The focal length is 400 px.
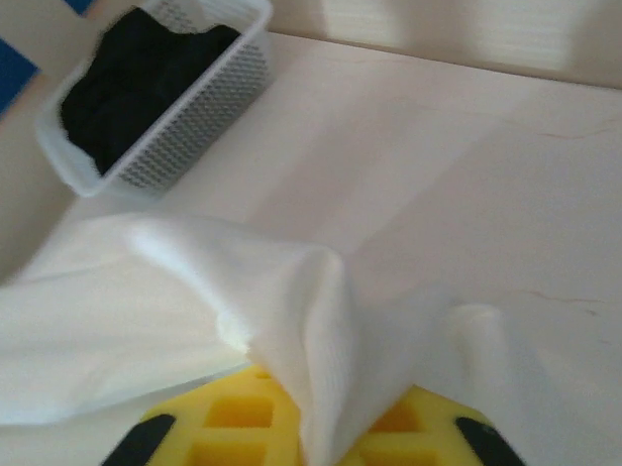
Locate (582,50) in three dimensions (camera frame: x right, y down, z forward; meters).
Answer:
(0.274, -0.184, 0.398)

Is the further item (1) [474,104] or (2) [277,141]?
(2) [277,141]

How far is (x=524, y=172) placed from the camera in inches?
15.66

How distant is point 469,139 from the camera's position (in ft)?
1.429

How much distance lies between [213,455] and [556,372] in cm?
34.9

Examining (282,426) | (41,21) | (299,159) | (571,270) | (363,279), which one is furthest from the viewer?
(41,21)

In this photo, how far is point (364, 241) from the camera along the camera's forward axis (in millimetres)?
433

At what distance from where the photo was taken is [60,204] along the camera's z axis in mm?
672

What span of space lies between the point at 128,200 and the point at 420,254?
1.455 ft

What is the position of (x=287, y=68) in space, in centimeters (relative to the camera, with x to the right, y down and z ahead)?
(-3.6, -24.7, 59.1)

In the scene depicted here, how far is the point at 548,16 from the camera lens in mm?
385

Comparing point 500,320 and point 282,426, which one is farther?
point 500,320

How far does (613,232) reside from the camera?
1.141ft

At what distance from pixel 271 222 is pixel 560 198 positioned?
1.015ft

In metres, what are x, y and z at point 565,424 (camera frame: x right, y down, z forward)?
(0.198, 0.149, 0.307)

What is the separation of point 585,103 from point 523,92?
0.060m

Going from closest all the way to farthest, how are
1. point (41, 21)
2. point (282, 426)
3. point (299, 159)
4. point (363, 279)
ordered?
1. point (282, 426)
2. point (363, 279)
3. point (299, 159)
4. point (41, 21)

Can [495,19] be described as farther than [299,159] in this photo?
No

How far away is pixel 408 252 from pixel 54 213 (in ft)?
1.964

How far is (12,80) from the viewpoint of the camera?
1.929 feet

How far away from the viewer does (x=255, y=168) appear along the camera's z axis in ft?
1.753

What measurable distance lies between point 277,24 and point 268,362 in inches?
25.51

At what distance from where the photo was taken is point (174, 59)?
1.739 ft
